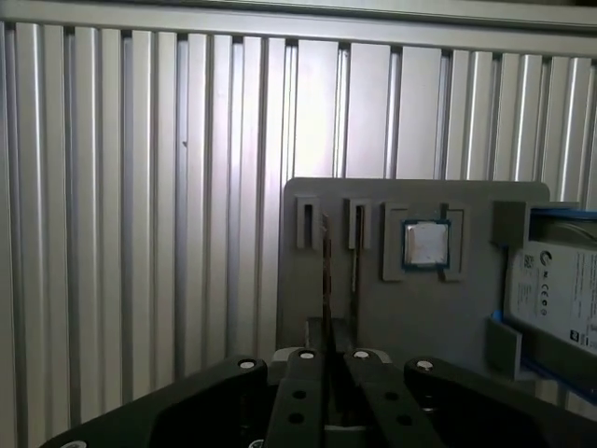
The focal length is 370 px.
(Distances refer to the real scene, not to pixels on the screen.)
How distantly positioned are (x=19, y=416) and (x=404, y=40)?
16.12 inches

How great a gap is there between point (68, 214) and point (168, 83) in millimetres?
121

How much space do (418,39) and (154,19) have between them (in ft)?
0.634

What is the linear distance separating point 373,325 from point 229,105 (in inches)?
7.73

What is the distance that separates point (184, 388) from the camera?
9.8cm

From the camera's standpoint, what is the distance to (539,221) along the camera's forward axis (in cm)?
24.4

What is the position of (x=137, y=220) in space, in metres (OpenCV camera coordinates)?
(-0.120, -0.006, 0.273)

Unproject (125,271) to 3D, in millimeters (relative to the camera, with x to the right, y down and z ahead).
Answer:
(-131, 32, 276)

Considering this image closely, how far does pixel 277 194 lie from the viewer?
0.907ft

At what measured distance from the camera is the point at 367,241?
0.252 m

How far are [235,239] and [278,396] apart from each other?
0.635ft

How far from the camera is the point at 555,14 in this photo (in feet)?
0.903

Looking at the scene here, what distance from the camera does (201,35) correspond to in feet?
0.869

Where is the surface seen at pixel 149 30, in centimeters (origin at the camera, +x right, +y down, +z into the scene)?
(-10.8, -14.3, 26.4)

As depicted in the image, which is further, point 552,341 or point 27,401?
point 27,401

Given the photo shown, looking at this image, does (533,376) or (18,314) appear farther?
(18,314)

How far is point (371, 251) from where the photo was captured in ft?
0.899

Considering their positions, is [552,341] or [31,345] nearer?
[552,341]

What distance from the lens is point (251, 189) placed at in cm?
27.6

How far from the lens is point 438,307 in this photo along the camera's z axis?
0.928 ft

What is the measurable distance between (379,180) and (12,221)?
27.2 centimetres
